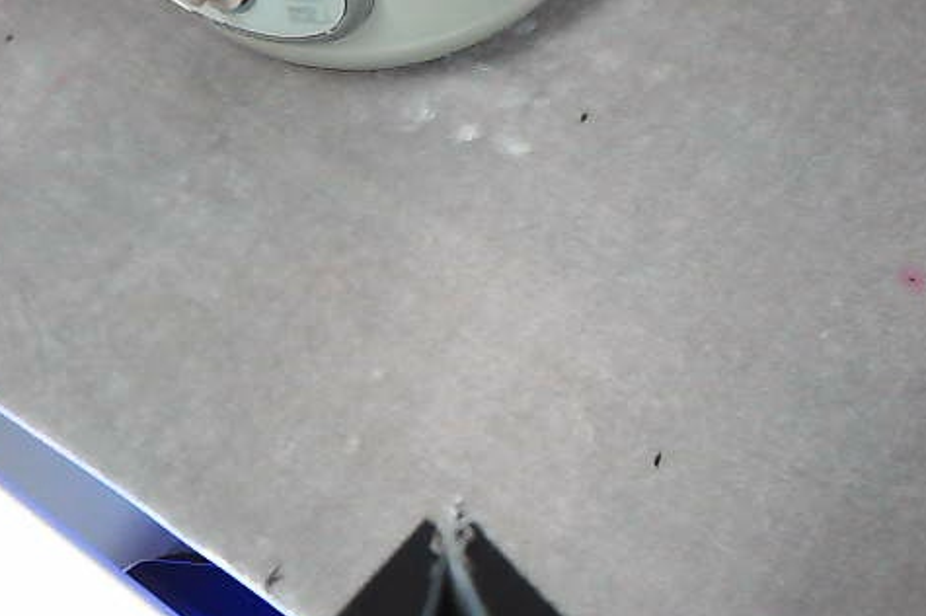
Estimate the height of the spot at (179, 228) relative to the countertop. approximately 0.0 centimeters
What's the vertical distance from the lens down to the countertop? approximately 35.3 centimeters
